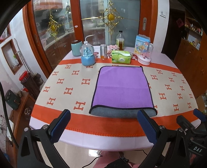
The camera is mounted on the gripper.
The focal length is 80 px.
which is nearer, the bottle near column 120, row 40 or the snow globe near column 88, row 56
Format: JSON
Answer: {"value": "snow globe"}
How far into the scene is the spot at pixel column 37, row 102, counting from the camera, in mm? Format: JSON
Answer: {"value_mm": 356}
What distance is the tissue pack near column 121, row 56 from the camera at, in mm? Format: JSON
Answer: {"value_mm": 504}
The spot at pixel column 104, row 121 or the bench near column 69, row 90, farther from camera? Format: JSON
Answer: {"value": "bench near column 69, row 90"}
